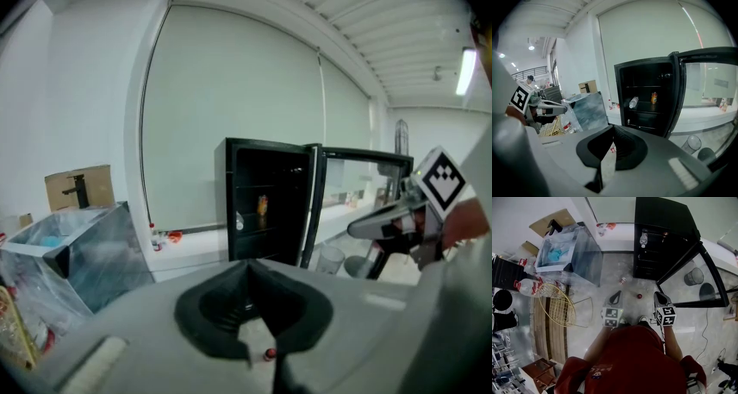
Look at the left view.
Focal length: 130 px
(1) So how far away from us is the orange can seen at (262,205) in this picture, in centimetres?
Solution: About 75.5 centimetres.
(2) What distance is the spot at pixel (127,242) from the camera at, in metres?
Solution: About 0.483 metres.
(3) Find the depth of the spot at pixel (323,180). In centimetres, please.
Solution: About 46.7 centimetres.
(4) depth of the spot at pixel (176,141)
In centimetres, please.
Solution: About 76.4 centimetres.
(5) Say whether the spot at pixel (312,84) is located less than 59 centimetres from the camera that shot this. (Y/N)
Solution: N.
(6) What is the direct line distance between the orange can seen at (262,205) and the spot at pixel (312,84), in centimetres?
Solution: About 143.5 centimetres.
